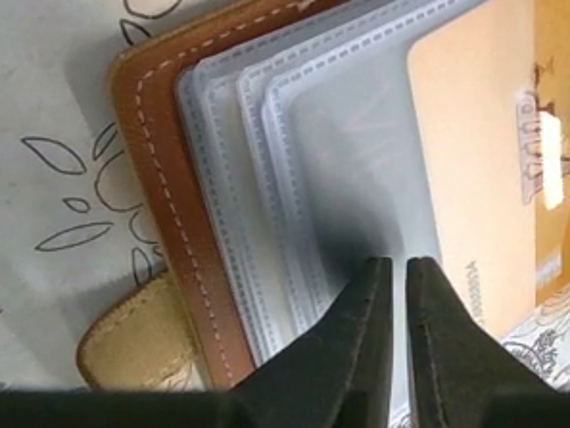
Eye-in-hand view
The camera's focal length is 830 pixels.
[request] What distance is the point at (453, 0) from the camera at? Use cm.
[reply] The depth is 12.9 centimetres.
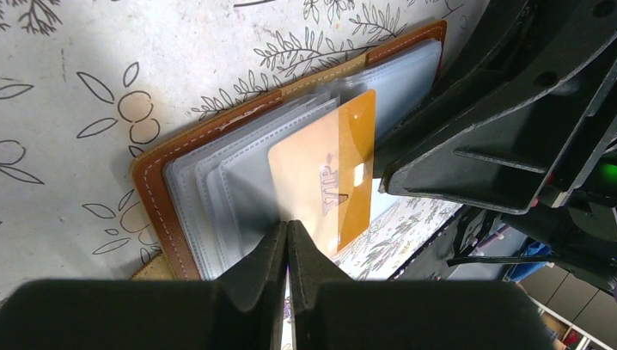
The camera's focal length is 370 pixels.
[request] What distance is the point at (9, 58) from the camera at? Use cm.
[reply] The depth is 7.5 centimetres.
